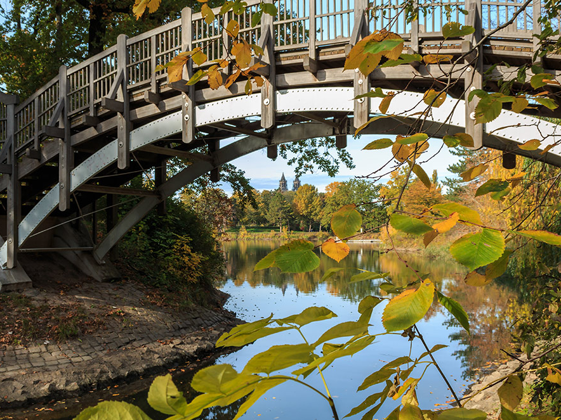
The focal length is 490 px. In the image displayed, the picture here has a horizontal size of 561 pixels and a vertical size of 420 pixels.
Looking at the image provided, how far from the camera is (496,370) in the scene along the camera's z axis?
8492 mm

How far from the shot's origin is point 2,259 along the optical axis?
8730 millimetres

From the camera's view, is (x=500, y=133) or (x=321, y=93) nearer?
(x=500, y=133)

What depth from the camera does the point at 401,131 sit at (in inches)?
264

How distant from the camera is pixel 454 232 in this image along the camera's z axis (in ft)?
71.8

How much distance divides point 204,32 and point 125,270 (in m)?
6.45

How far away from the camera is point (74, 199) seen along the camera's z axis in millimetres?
8956

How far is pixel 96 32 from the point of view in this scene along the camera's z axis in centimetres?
1334

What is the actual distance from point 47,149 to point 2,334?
339 cm

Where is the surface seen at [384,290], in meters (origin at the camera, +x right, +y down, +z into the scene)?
(0.17, 0.13, 0.83)

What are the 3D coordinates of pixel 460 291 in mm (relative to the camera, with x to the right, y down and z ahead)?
(5974, 2747, 16897)

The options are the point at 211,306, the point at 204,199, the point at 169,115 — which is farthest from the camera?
the point at 204,199

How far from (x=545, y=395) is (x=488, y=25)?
171 inches

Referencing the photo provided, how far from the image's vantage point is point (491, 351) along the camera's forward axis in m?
10.3

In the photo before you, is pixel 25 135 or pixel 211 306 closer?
pixel 25 135

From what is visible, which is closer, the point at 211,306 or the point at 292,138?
the point at 292,138

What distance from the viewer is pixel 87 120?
321 inches

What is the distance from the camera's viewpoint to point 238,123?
8.66 meters

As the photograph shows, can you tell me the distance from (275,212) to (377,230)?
213 ft

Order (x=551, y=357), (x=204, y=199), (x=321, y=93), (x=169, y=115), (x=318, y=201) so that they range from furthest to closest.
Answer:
(x=318, y=201) > (x=204, y=199) > (x=169, y=115) > (x=321, y=93) > (x=551, y=357)

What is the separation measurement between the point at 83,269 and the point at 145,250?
196 cm

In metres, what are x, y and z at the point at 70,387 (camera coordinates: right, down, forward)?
(-2.93, 2.48, 6.58)

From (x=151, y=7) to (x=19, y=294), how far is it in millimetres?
8748
